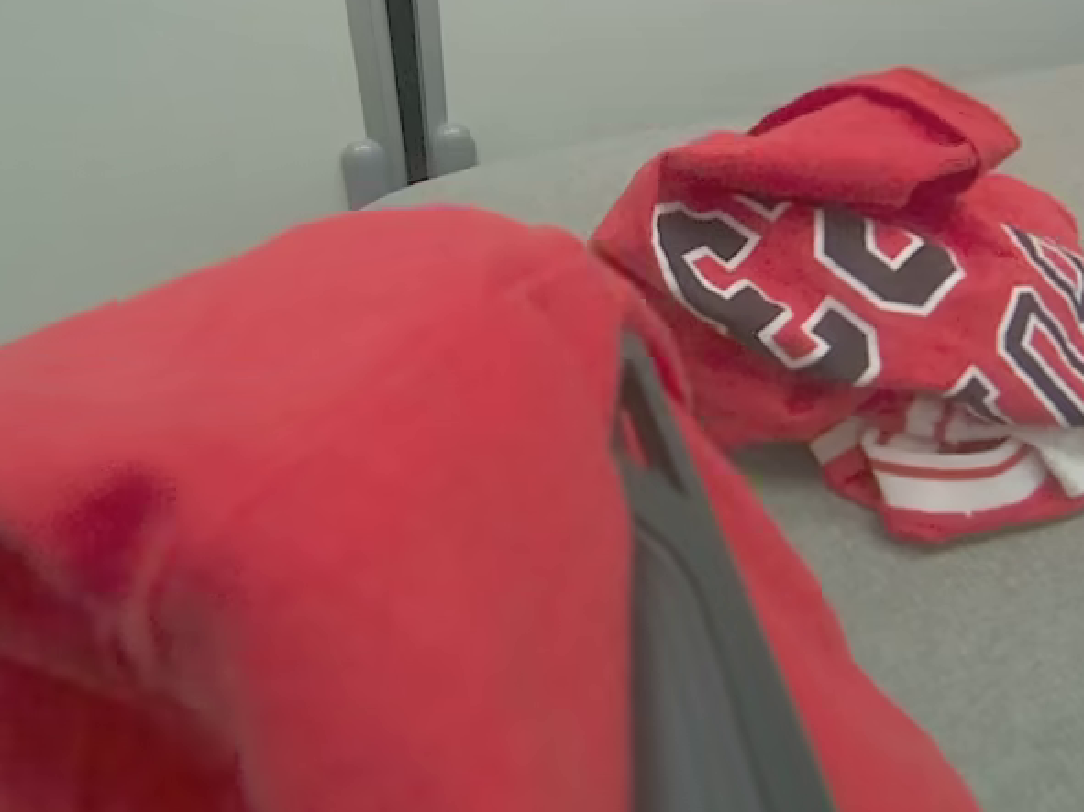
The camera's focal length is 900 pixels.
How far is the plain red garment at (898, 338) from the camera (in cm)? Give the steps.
True size ~ 14.2 cm
Edges: (765, 117), (1012, 527)
Apparent size = sqrt((1012 - 765)**2 + (527 - 117)**2) = 479 px
Depth = focal length * true size / apparent size = 900 * 14.2 / 479 = 26.7 cm
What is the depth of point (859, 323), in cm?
24.8
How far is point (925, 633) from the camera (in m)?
0.24
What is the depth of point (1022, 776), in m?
0.21
